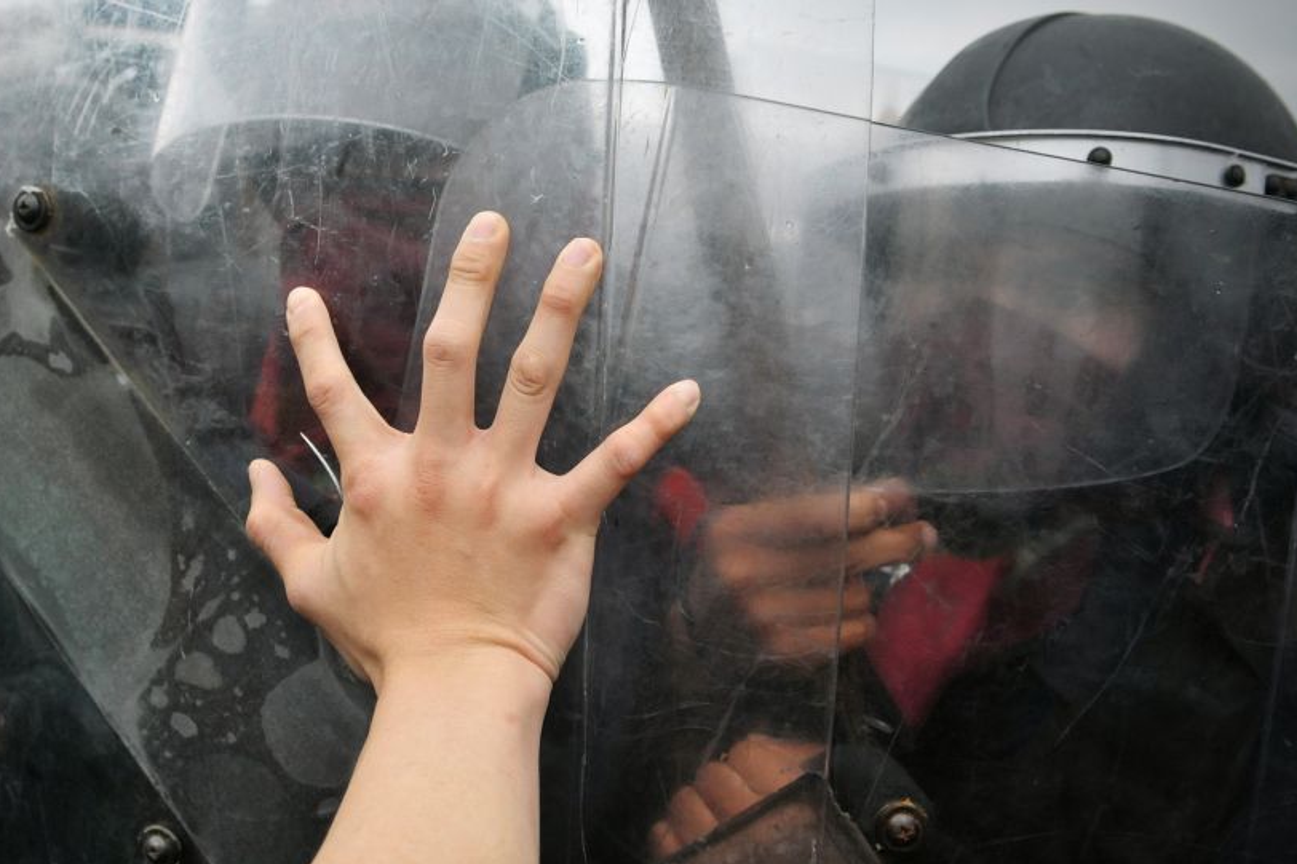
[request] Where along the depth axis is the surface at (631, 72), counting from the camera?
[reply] approximately 84.4 cm
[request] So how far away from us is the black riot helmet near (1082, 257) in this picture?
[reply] approximately 86.5 cm
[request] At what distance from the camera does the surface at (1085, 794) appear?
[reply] approximately 88.0 cm
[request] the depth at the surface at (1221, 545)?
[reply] approximately 87.6 cm
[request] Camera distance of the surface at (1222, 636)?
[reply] approximately 88.0 cm
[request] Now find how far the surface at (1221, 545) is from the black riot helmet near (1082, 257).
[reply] approximately 18.8 cm
